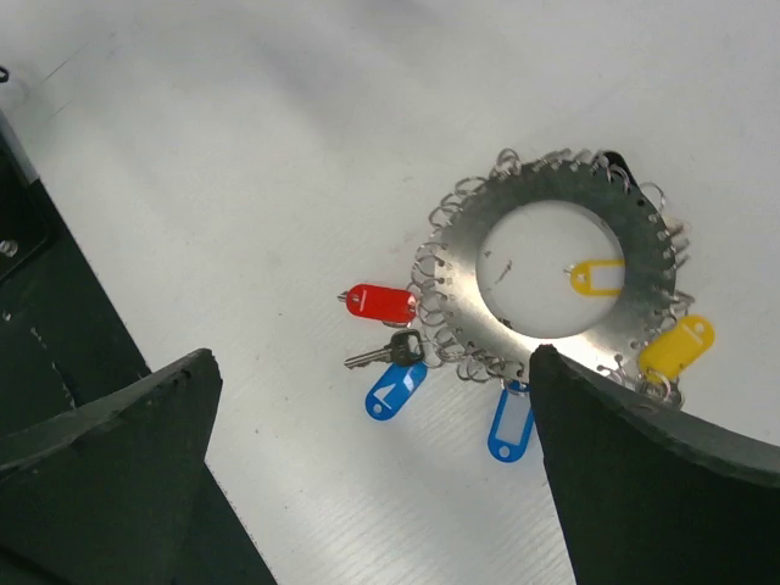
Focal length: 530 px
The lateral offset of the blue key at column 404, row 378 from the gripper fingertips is 1.8 cm to the right.
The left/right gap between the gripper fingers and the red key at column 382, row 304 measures 0.4 cm to the right.
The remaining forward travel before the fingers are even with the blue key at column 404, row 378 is 8.8 cm.
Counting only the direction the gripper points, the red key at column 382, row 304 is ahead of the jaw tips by 13.3 cm.
